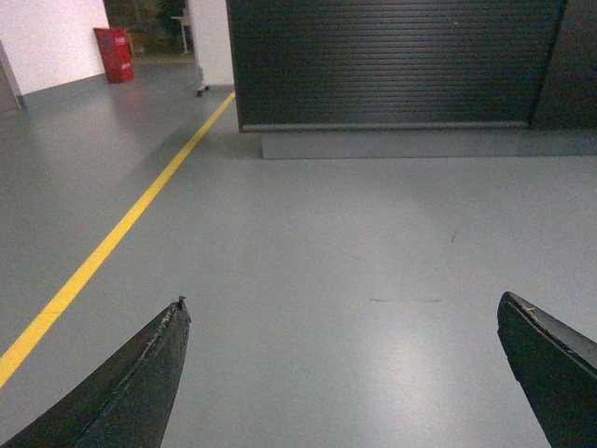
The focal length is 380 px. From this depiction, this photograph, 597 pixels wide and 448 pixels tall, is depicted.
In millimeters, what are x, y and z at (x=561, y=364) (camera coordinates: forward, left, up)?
(77, -52, -27)

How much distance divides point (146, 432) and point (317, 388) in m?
0.73

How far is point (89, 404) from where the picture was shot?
66 millimetres

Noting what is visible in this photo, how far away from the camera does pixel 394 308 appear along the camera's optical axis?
94.0 centimetres

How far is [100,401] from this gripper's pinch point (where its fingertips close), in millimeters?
57

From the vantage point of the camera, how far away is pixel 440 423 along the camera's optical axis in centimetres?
68.9

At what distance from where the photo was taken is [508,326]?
3.68 inches

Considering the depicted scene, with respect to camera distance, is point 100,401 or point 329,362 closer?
point 100,401

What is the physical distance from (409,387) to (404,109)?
130.2 centimetres

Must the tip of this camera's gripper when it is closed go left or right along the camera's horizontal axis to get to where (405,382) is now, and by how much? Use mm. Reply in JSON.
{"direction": "right", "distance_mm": 193}

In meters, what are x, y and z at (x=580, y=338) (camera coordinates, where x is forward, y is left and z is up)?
(0.078, -0.057, -0.022)

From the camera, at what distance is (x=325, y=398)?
2.427 feet

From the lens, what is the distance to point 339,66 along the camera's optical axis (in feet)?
5.28

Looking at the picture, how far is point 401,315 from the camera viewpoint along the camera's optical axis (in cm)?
92.0

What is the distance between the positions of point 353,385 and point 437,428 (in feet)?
0.57

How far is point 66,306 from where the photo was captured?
97.5 centimetres

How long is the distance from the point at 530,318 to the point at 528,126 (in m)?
1.96

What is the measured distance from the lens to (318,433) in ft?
2.23

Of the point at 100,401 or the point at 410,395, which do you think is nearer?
the point at 100,401

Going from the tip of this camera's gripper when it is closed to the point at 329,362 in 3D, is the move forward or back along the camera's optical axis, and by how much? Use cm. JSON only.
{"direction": "forward", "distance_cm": 70.9}

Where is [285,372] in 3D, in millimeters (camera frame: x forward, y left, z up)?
(788, 44, -295)

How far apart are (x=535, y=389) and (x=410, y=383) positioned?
0.75 m

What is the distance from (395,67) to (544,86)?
652mm

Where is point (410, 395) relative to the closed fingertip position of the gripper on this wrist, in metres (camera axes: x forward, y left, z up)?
(0.640, -0.197, -0.299)
